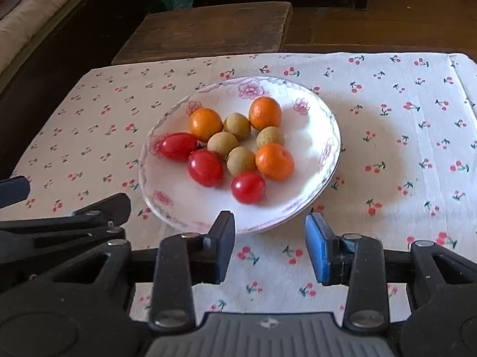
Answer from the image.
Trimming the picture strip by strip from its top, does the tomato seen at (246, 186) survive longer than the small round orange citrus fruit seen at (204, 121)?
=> Yes
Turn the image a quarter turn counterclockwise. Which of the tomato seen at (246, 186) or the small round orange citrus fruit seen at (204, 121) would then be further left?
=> The small round orange citrus fruit
